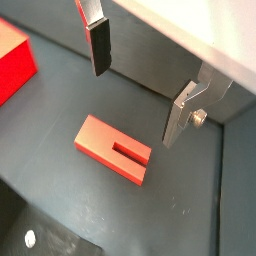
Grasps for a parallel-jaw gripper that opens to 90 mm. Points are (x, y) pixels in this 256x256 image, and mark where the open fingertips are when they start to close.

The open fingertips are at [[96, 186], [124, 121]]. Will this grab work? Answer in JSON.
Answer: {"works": true}

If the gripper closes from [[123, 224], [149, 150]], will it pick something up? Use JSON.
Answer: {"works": false, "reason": "off_balance"}

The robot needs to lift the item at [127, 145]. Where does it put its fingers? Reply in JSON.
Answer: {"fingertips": [[102, 175], [121, 129]]}

